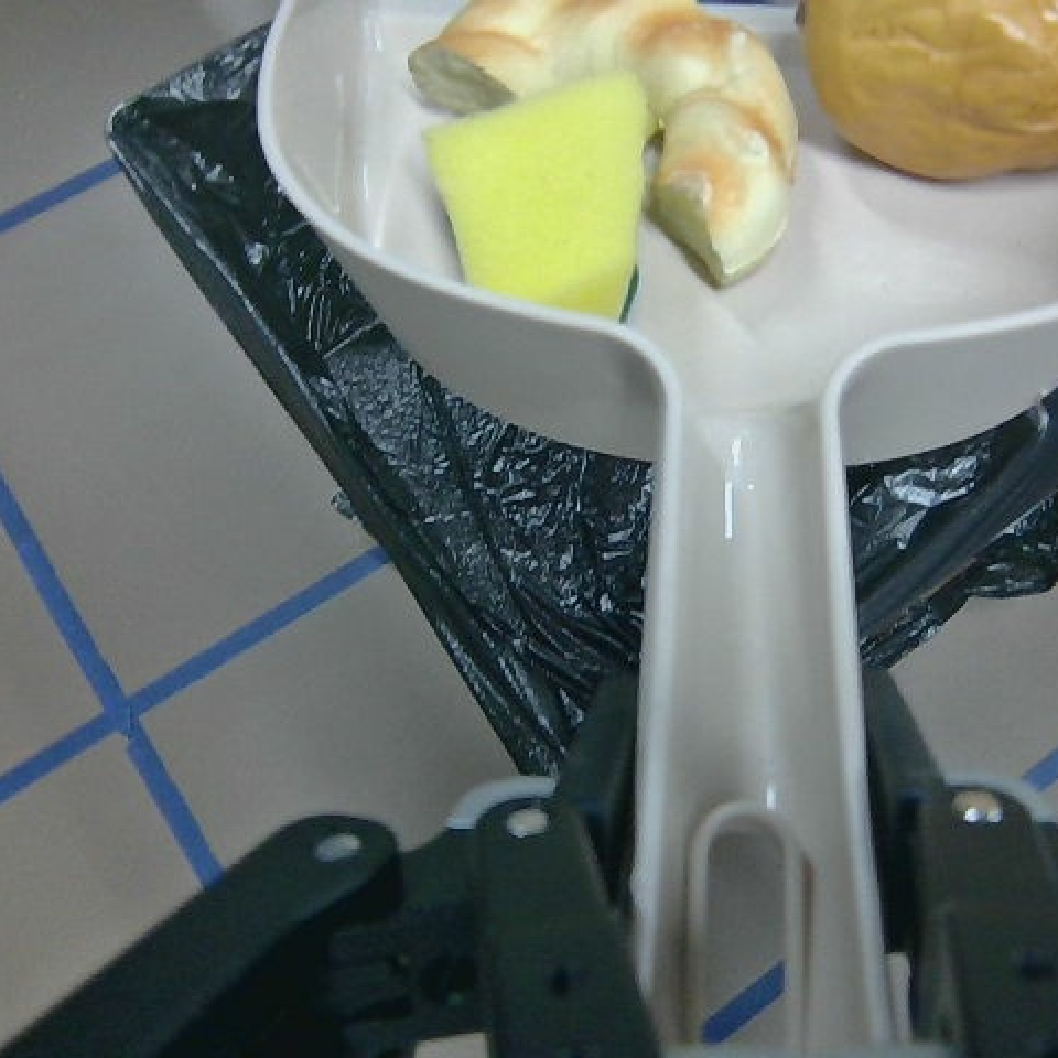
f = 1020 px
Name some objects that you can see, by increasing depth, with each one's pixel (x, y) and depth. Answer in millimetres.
1. croissant: [719, 186], 207 mm
2. yellow sponge: [541, 195], 211 mm

